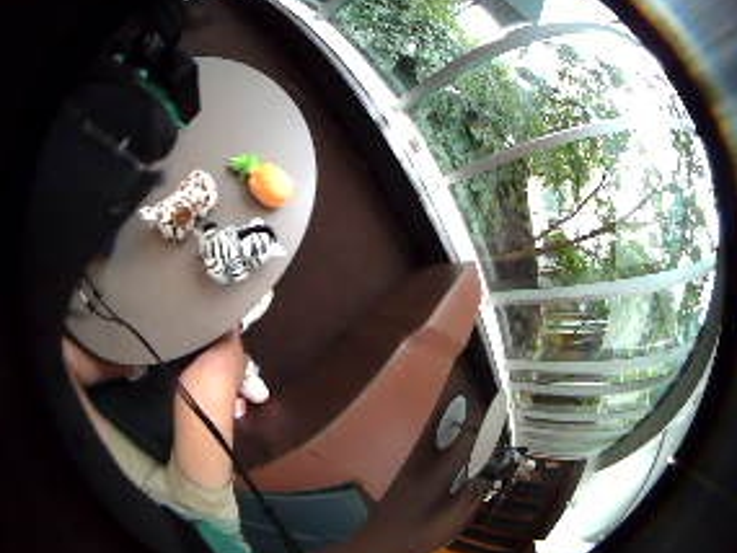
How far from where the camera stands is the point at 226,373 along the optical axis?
298 millimetres

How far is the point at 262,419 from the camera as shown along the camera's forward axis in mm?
590

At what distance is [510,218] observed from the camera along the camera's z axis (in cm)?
117.8

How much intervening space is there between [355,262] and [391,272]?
26.9cm

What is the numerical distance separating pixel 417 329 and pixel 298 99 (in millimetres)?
1648

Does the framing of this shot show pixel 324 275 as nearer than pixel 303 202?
No

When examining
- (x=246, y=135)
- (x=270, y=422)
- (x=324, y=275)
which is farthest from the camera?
(x=324, y=275)

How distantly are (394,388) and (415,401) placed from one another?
0.471 ft

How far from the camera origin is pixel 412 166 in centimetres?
102.2

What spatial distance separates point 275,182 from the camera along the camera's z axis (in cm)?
37.0

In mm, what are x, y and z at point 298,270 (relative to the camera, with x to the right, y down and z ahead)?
(-335, -28, 908)

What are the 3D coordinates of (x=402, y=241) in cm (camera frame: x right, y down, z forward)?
(23.5, -24.3, 133.7)

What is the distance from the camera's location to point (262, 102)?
1.317 ft

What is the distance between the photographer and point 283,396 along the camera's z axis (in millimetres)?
705

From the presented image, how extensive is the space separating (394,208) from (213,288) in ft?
4.093

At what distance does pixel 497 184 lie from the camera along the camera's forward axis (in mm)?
1097

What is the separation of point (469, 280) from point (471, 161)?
2.770ft

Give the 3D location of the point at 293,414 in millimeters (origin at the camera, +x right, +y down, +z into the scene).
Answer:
(-264, 492, 579)

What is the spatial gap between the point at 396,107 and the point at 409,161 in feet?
1.774

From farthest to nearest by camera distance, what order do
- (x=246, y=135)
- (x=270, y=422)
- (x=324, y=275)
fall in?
(x=324, y=275), (x=270, y=422), (x=246, y=135)

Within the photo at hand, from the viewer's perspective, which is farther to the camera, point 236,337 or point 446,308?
point 446,308

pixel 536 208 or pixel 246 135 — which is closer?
pixel 246 135

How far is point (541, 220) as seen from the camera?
1040mm
